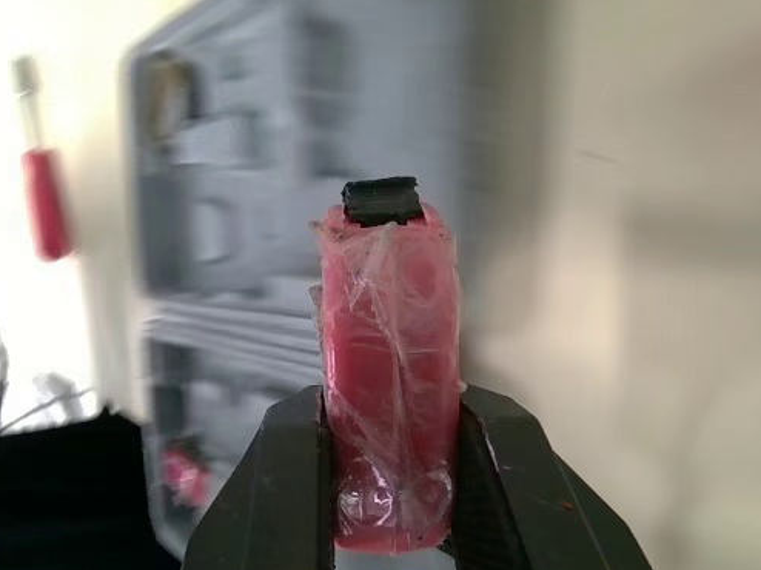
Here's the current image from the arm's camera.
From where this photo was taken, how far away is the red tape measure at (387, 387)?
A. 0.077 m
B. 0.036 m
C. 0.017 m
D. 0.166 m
A.
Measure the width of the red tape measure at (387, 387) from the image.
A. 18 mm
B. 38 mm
A.
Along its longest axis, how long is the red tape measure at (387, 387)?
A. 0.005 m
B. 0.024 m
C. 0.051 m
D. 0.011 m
C.
